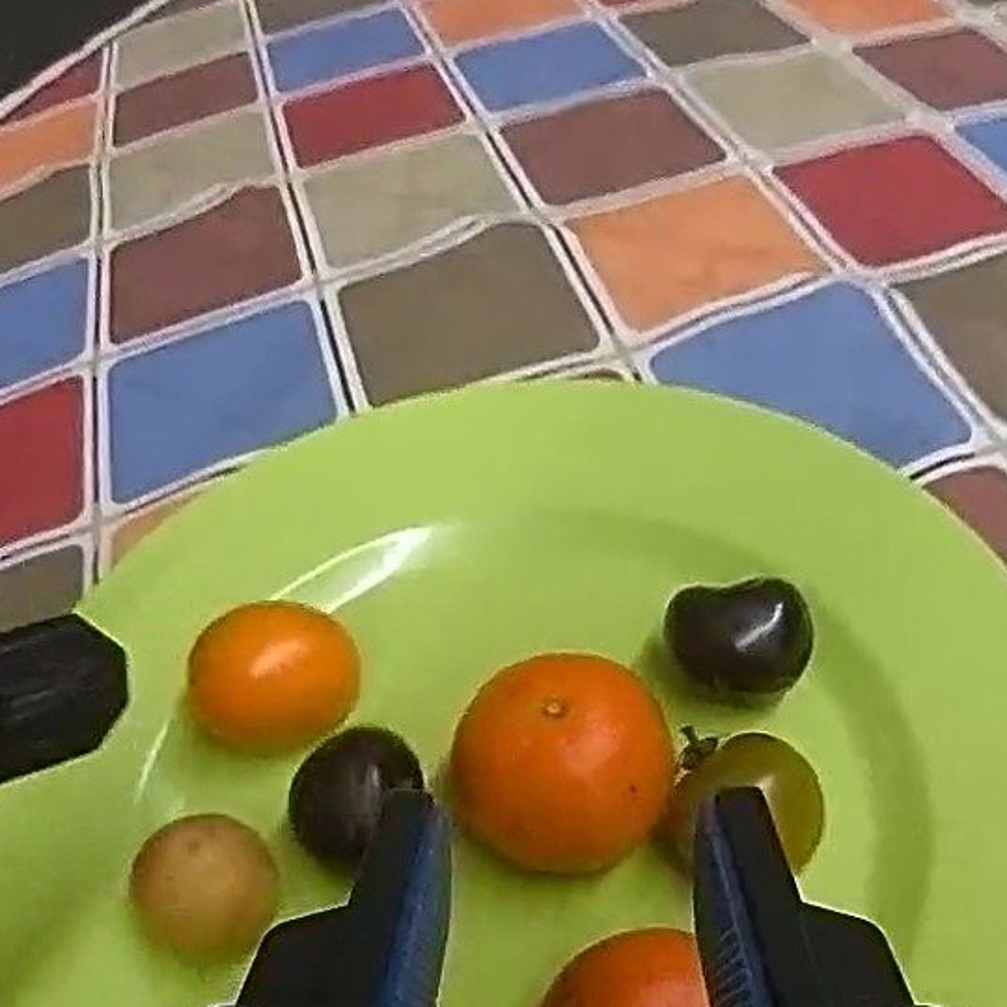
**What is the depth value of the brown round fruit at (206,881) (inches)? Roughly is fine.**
7in

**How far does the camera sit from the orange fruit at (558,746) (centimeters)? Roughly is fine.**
19cm

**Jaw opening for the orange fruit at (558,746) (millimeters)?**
40mm

